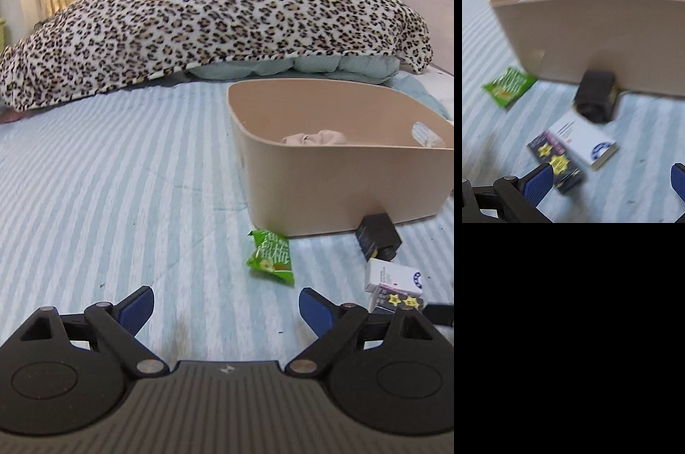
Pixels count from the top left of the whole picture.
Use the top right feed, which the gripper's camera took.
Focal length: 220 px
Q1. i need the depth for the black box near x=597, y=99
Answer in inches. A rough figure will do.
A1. Roughly 8 in

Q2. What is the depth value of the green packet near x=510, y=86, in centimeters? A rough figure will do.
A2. Roughly 28 cm

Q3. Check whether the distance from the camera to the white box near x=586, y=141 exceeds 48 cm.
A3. Nope

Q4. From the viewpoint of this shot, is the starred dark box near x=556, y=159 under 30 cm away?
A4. Yep

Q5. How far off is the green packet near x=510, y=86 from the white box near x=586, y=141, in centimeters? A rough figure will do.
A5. Roughly 13 cm

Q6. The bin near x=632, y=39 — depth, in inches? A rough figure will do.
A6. Roughly 7 in

